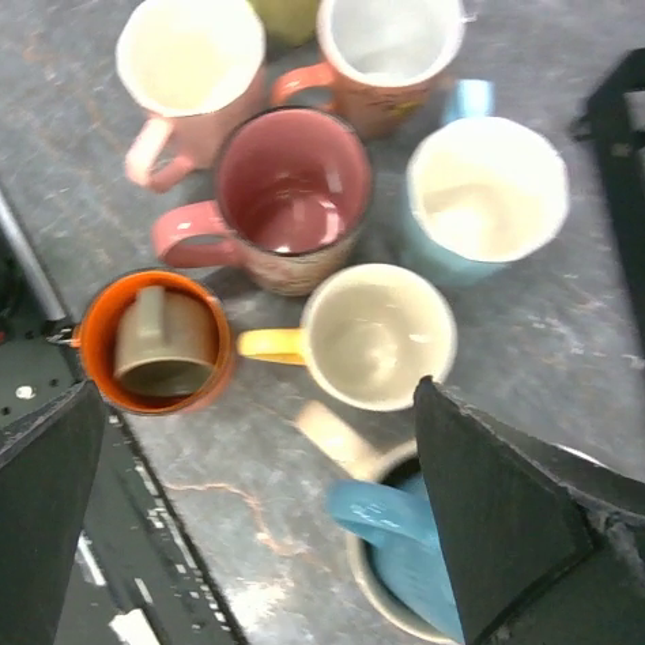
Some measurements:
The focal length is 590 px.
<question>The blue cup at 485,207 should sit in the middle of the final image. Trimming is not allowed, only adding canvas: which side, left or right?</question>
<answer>right</answer>
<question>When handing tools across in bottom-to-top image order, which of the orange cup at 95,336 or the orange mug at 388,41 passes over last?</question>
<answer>the orange mug</answer>
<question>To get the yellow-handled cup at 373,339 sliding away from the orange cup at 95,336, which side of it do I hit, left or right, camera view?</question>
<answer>left</answer>
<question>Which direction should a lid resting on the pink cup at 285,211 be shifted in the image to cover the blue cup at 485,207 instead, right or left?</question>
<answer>right</answer>
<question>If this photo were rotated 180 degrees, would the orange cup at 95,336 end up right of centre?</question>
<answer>yes</answer>
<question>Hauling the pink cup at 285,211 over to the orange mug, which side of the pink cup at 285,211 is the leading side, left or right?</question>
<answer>right</answer>
